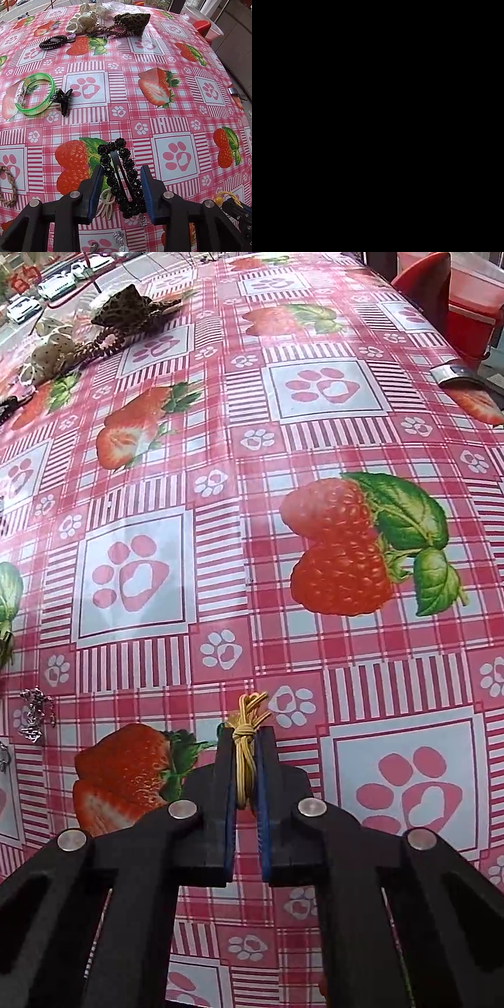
Taking point 39,104 as the reference, point 180,89 is farther away by 0.050 m.
Of the table near 165,119 and point 143,233, the one with the larger depth is the table near 165,119.
The photo places point 79,140 at a depth of 0.177 m.
Going straight from the table near 165,119 to point 143,233 covers 0.171 m.
The camera is separated from point 11,122 by 0.167 m.
